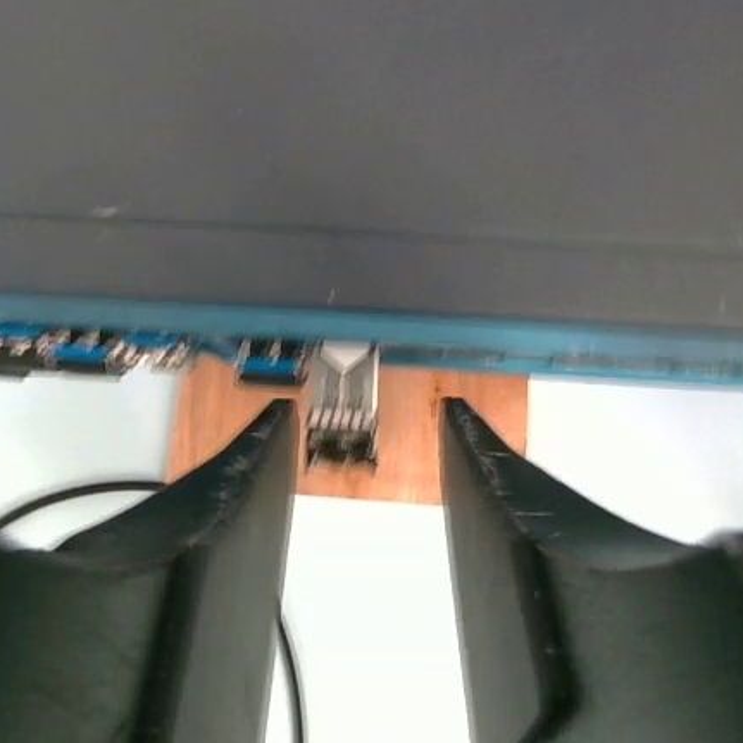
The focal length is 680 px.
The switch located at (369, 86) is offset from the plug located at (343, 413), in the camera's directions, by 5 mm to the right, 66 mm up and 2 mm forward.
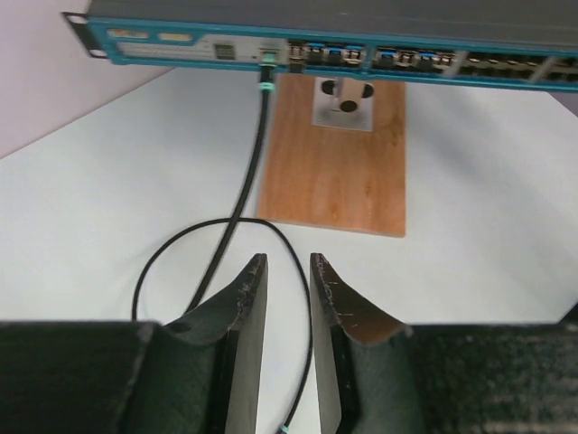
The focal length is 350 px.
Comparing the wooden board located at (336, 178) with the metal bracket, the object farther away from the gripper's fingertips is the wooden board.
